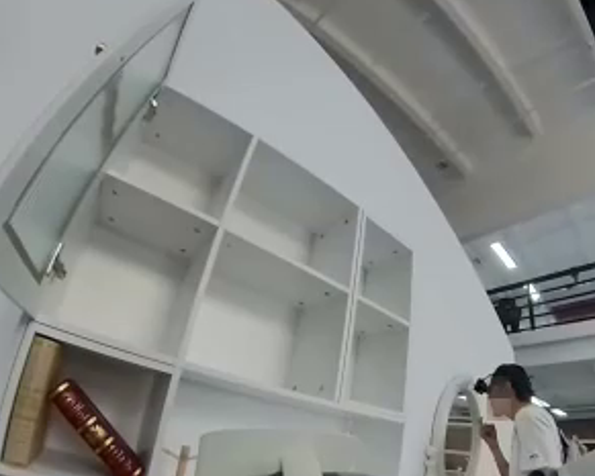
Estimate depth: the shelf seen at (250, 289). (in metres) Number only. 0.93
Estimate the real-world distance between the point at (9, 340) and the shelf seen at (250, 289). (in metres) Number only. 0.65
Which one is closer up, the point at (520, 229) or the point at (397, 162)? point at (397, 162)
Find the distance between the point at (452, 125) and the camera. (in metres) Number only. 4.86
quick check: the point at (463, 150) or the point at (385, 411) closer to cam? point at (385, 411)
Tell me the distance between the camera and the point at (295, 148). (in metres) Number only. 1.34
please estimate depth for the point at (9, 340)
(in metres) Number only. 0.38
